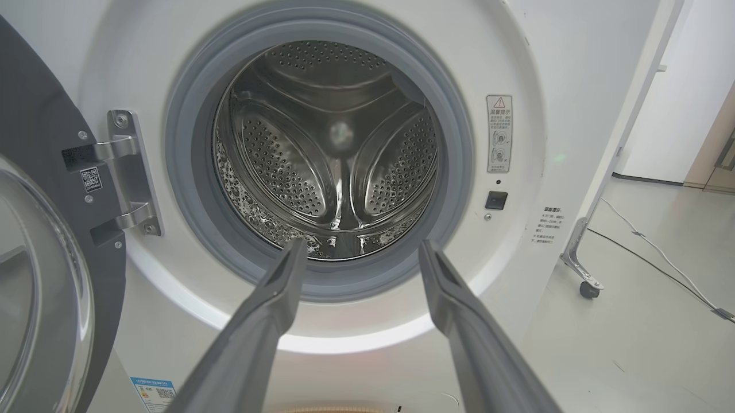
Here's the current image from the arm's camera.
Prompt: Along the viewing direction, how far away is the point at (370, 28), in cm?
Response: 24.0

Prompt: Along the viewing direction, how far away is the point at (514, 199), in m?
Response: 0.303

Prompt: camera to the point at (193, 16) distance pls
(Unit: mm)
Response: 223

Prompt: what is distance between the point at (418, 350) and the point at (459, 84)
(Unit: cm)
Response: 35.1

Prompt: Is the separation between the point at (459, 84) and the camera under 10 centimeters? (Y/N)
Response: N

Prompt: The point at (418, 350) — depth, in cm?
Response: 41.0

